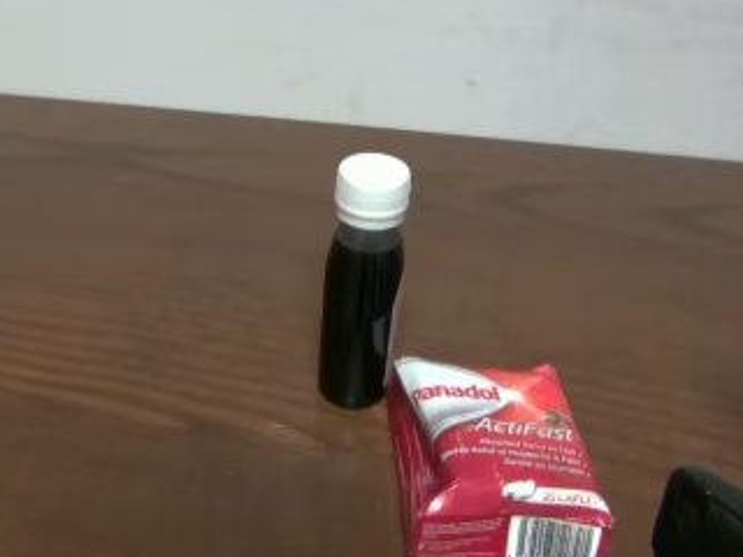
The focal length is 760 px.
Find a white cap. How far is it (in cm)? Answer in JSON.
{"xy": [372, 193], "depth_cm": 29.6}
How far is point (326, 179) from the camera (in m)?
0.541
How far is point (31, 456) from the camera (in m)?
0.318
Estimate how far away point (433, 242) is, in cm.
47.2
